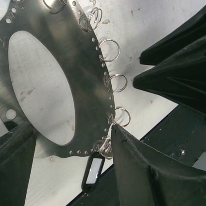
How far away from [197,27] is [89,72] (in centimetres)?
10.6

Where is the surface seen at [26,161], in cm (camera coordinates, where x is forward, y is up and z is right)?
(12.2, -3.6, -4.6)

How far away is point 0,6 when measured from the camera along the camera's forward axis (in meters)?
0.152

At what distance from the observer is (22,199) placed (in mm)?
115

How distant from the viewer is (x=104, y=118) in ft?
0.780

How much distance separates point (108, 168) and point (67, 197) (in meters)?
0.062

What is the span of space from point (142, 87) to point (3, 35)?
0.450 feet

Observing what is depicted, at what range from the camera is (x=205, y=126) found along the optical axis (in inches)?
16.16

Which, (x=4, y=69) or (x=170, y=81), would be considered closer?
(x=4, y=69)

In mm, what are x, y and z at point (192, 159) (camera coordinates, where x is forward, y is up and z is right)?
(393, -101, 157)

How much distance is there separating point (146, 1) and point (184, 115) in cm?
18.8

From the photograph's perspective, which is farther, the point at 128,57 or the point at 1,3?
the point at 128,57

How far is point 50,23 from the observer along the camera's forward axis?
0.180 m

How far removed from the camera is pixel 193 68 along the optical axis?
0.599 feet

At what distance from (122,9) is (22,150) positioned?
190mm

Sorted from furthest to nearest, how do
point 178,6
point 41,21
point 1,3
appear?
point 178,6 → point 41,21 → point 1,3

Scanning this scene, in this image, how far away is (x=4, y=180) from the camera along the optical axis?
8.8 cm

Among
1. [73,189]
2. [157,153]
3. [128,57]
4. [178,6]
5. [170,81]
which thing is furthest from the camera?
[178,6]

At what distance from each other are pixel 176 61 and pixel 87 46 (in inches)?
3.31

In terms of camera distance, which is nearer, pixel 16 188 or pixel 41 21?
pixel 16 188

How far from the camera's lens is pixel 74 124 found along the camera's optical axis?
0.699 feet

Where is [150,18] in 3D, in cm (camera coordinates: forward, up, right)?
(26.9, 10.5, 5.9)

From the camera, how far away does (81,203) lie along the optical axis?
0.234 meters
